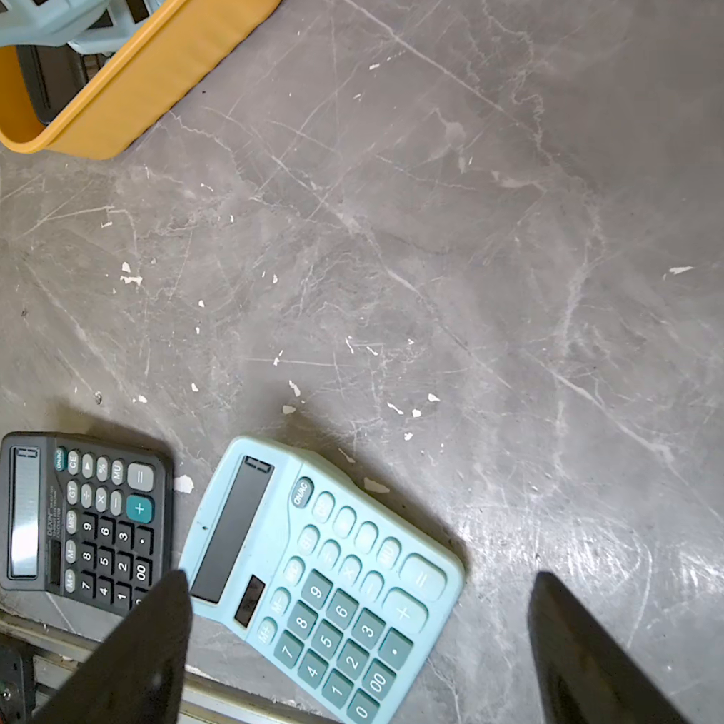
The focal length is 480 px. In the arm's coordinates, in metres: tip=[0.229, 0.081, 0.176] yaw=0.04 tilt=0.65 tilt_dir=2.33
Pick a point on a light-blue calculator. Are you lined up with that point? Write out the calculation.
Light-blue calculator: at (310, 571)
Spot straight below the gripper: (498, 429)
Offset right in the image ≈ -0.101 m
Offset up in the image ≈ -0.083 m
Image right, in the arm's axes = (cos(yaw), sin(yaw)) = (cos(0.04), sin(0.04)) = (0.999, 0.040)
Image up, in the arm's axes = (-sin(yaw), cos(yaw)) = (-0.040, 0.999)
Move = offset right × image right + offset up × image up = -0.101 × (0.999, 0.040) + (-0.083) × (-0.040, 0.999) = (-0.098, -0.087) m
Target = tip + move = (0.229, 0.081) + (-0.098, -0.087) = (0.131, -0.006) m
Distance to move = √((-0.098)² + (-0.087)²) = 0.131 m
Lined up (within 0.02 m)? 0.131 ≥ 0.02, so no
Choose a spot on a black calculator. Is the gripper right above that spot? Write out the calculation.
Black calculator: at (82, 493)
Spot straight below the gripper: (498, 429)
Offset right in the image ≈ -0.305 m
Offset up in the image ≈ -0.070 m
Image right, in the arm's axes = (cos(yaw), sin(yaw)) = (cos(0.04), sin(0.04)) = (0.999, 0.040)
Image up, in the arm's axes = (-sin(yaw), cos(yaw)) = (-0.040, 0.999)
Move = offset right × image right + offset up × image up = -0.305 × (0.999, 0.040) + (-0.070) × (-0.040, 0.999) = (-0.302, -0.082) m
Target = tip + move = (0.229, 0.081) + (-0.302, -0.082) = (-0.073, -0.001) m
Distance to move = √((-0.302)² + (-0.082)²) = 0.313 m
Lined up (within 0.02 m)? 0.313 ≥ 0.02, so no
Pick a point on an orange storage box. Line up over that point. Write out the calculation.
Orange storage box: at (225, 0)
Spot straight below the gripper: (498, 429)
Offset right in the image ≈ -0.142 m
Offset up in the image ≈ 0.225 m
Image right, in the arm's axes = (cos(yaw), sin(yaw)) = (cos(0.04), sin(0.04)) = (0.999, 0.040)
Image up, in the arm's axes = (-sin(yaw), cos(yaw)) = (-0.040, 0.999)
Move = offset right × image right + offset up × image up = -0.142 × (0.999, 0.040) + 0.225 × (-0.040, 0.999) = (-0.151, 0.219) m
Target = tip + move = (0.229, 0.081) + (-0.151, 0.219) = (0.078, 0.300) m
Distance to move = √((-0.151)² + 0.219²) = 0.266 m
Lined up before moving (within 0.02 m)? 0.266 ≥ 0.02, so no
